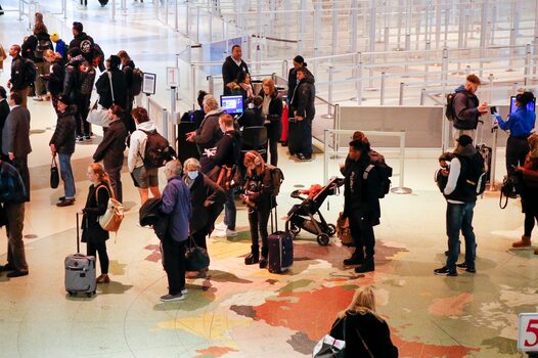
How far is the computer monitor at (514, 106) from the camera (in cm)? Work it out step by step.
Edge pixels: (509, 104), (536, 105)
Actual span ≈ 36.1 cm
Span in pixels = sqrt((536 - 509)^2 + (105 - 104)^2) = 27 px
Focal length ≈ 1150 px
Distance from the camera = focal length * actual span / span in pixels = 1150 * 36.1 / 27 = 1537.6 cm
